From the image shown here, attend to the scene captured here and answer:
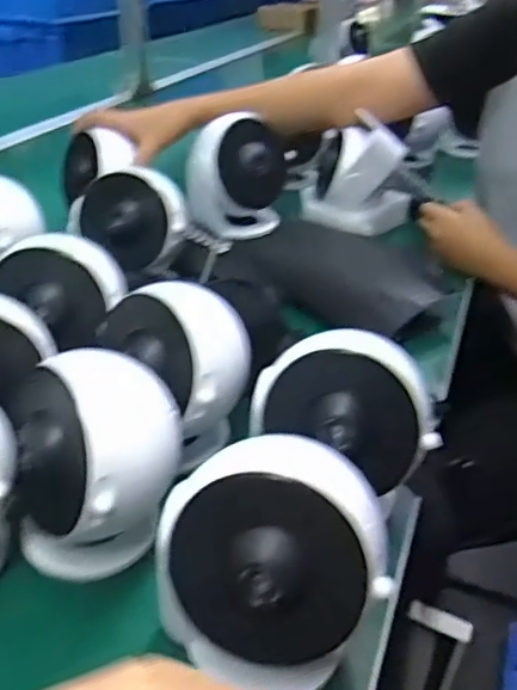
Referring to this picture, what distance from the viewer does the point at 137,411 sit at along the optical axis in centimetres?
38.8

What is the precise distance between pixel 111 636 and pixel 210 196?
460 mm

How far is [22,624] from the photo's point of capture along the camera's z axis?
15.85 inches

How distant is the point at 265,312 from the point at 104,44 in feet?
5.844

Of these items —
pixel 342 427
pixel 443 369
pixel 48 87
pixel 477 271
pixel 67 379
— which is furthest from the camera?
pixel 48 87

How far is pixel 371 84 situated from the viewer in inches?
32.80

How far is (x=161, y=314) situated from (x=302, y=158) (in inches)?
24.89

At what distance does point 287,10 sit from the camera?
242.6 centimetres

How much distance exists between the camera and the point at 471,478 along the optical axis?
0.901m

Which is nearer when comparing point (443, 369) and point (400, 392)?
point (400, 392)

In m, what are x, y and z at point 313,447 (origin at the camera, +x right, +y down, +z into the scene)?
(0.028, 0.053, 0.349)

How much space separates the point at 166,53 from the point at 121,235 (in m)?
1.887

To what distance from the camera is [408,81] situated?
828mm

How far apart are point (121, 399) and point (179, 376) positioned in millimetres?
68

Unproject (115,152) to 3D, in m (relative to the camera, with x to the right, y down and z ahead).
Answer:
(-0.167, -0.225, 0.782)

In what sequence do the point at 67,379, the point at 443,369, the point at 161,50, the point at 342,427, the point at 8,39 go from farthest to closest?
the point at 161,50 > the point at 8,39 > the point at 443,369 > the point at 342,427 > the point at 67,379

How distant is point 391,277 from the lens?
2.448 feet

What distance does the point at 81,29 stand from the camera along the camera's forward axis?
197.6cm

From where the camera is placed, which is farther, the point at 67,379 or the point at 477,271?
the point at 477,271

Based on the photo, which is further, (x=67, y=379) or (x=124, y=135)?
(x=124, y=135)

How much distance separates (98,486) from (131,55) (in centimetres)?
140.7

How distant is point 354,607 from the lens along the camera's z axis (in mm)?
317

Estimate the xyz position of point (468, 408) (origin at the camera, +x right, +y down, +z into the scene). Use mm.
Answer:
(284, 86, 910)
